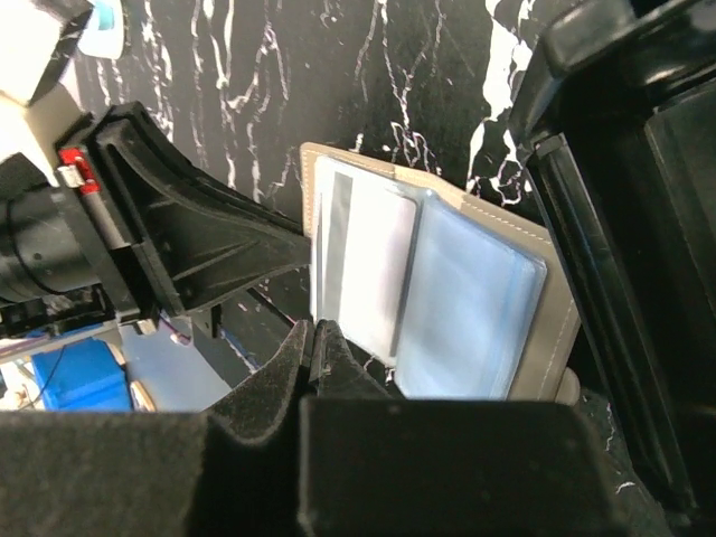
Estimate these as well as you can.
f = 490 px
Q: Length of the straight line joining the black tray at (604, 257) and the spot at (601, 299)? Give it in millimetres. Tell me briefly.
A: 13 millimetres or so.
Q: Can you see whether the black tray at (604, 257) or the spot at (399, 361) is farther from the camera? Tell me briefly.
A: Looks like the spot at (399, 361).
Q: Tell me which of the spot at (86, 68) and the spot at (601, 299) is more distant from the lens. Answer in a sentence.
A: My answer is the spot at (86, 68).
